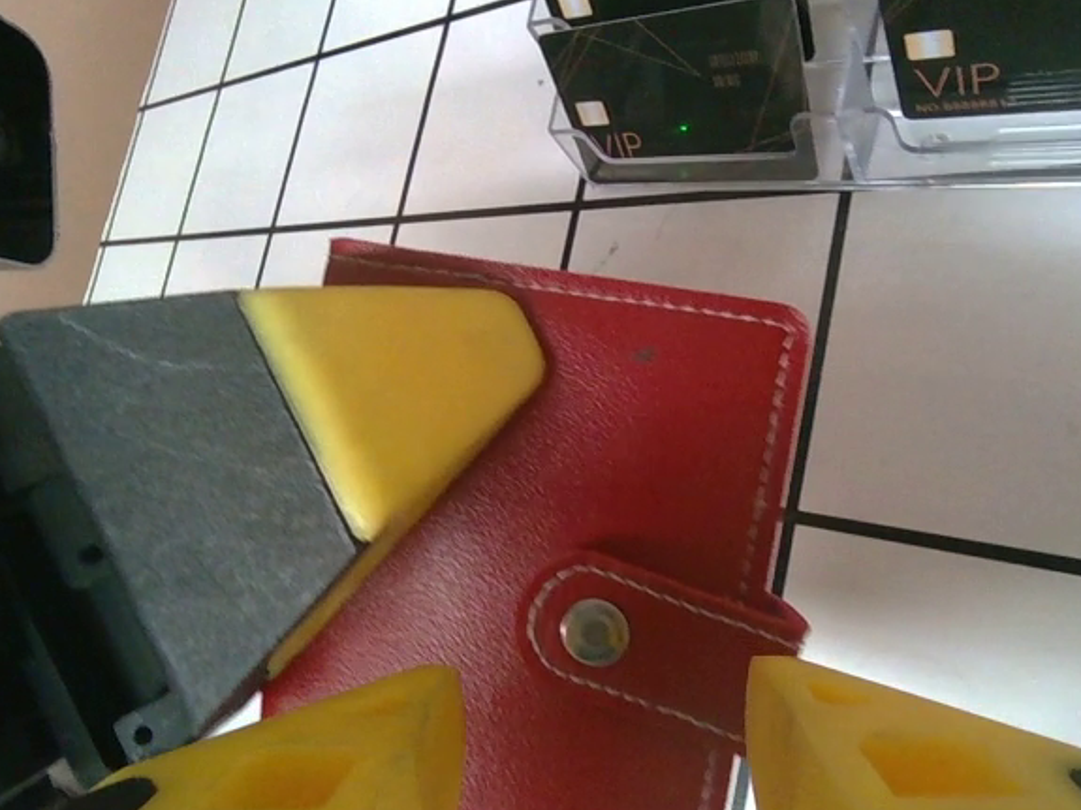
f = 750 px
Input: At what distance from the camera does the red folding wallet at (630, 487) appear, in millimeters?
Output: 106 millimeters
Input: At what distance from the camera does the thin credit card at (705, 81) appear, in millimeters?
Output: 217 millimeters
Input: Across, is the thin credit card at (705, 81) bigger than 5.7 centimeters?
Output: no
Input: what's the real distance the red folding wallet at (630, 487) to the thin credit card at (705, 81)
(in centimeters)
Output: 15.9 centimeters
